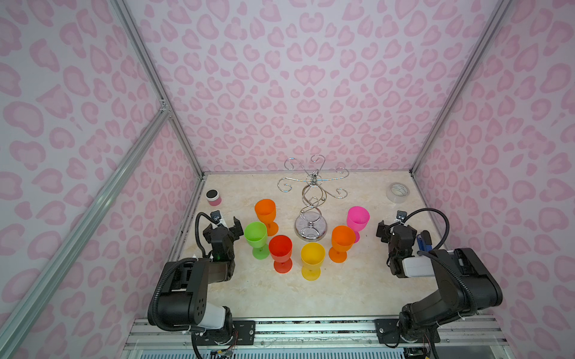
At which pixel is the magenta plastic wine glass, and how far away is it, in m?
(357, 217), 0.894 m
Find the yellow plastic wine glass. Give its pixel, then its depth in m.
(313, 254), 0.814 m
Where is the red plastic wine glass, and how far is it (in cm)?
(280, 247), 80.0 cm
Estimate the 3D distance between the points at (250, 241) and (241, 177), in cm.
51.2
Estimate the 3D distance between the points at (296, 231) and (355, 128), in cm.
55.9
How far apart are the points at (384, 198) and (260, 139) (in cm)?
68.3
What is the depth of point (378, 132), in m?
1.079
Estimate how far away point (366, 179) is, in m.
1.199
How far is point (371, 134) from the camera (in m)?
1.094
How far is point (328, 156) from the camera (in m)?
1.193
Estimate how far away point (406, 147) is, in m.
1.156
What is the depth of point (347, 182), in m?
1.182
